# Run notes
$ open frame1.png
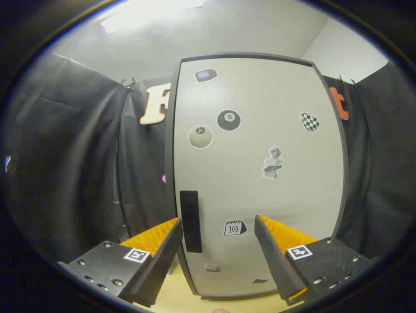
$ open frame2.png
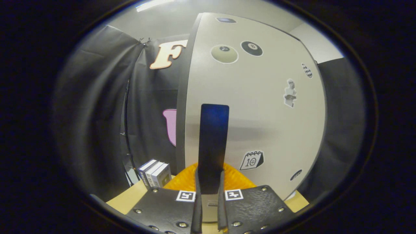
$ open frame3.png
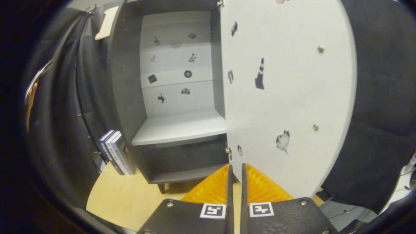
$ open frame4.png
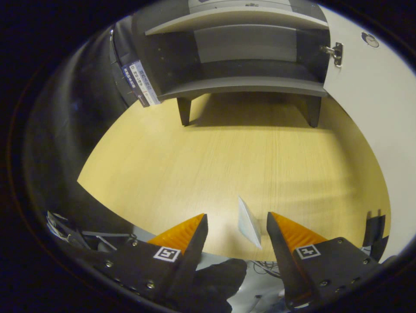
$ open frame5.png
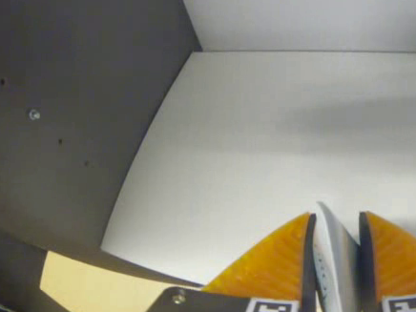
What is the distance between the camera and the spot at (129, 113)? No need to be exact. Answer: 27 centimetres.
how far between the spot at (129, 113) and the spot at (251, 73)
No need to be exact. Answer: Best guess: 12 centimetres.
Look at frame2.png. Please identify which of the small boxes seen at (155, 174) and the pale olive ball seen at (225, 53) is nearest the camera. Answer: The nearer one is the pale olive ball.
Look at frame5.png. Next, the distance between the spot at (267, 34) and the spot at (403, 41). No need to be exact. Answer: My estimate is 14 centimetres.
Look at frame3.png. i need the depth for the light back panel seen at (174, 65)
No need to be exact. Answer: 61 centimetres from the camera.
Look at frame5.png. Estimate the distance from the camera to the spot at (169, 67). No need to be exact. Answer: Approximately 31 centimetres.
